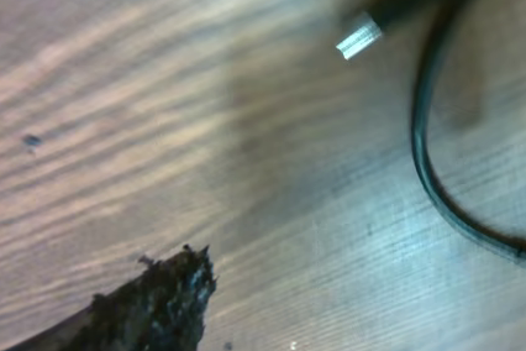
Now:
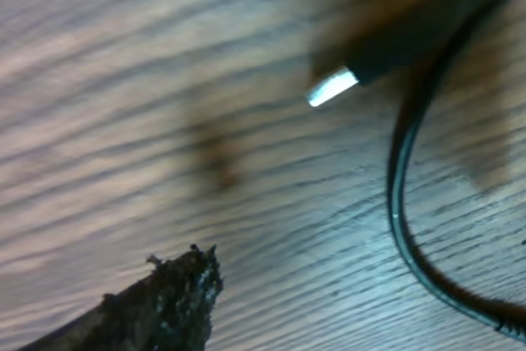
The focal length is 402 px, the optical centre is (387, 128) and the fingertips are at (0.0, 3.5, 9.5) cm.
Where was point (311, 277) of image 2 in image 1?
[349, 218]
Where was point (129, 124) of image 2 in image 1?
[188, 83]
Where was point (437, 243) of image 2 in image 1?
[460, 186]
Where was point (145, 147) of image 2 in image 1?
[203, 103]
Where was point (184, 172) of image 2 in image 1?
[235, 123]
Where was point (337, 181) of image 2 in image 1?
[367, 129]
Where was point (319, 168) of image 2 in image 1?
[350, 118]
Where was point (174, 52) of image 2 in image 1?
[223, 19]
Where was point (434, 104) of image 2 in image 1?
[449, 55]
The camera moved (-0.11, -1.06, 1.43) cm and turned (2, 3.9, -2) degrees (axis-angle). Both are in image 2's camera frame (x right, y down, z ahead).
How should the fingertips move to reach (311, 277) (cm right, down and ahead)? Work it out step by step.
Same point in image 1: (349, 218)
Lens distortion: small
Corrected for the turn = (349, 218) rotated by (-2, -3.9, 2) degrees = (317, 232)
Disparity in y = 232 − 277 = -45 px
Pixels from centre = 232 − 128 = 104 px
Depth = (focal length × move down − pixels from centre × move ahead) ÷ disparity = (402 × (-1.06) − 104 × 1.43) ÷ (-45) = (-426.12 − 148.72) ÷ (-45) = -574.84 ÷ (-45) = 12.8 cm
Right of the camera = (x − centre x) × depth ÷ focal length = (311 − 387) × 12.8 ÷ 402 = -2.4 cm
Down from the camera = (y − centre y) × depth ÷ focal length = (277 − 128) × 12.8 ÷ 402 = 4.7 cm
From the fingertips = (right, down, depth) − fingertips = (-2.4, 4.7, 12.8) − (0.0, 3.5, 9.5) = (-2.4, 1.2, 3.3) cm
Is that point where the fingertips would close? no
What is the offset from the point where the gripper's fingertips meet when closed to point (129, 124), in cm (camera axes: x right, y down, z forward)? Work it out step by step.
Same point in image 1: (188, 83)
Lens distortion: small
Corrected for the turn = (188, 83) rotated by (-2, -3.9, 2) degrees = (155, 88)
Disparity in y = 88 − 124 = -36 px
Pixels from centre = 88 − 128 = -40 px
Depth = (focal length × move down − pixels from centre × move ahead) ÷ disparity = (402 × (-1.06) − (-40) × 1.43) ÷ (-36) = (-426.12 − (-57.2)) ÷ (-36) = -368.92 ÷ (-36) = 10.2 cm
Right of the camera = (x − centre x) × depth ÷ focal length = (129 − 387) × 10.2 ÷ 402 = -6.5 cm
Down from the camera = (y − centre y) × depth ÷ focal length = (124 − 128) × 10.2 ÷ 402 = -0.1 cm
From the fingertips = (right, down, depth) − fingertips = (-6.5, -0.1, 10.2) − (0.0, 3.5, 9.5) = (-6.5, -3.6, 0.7) cm
Is that point where the fingertips would close? no
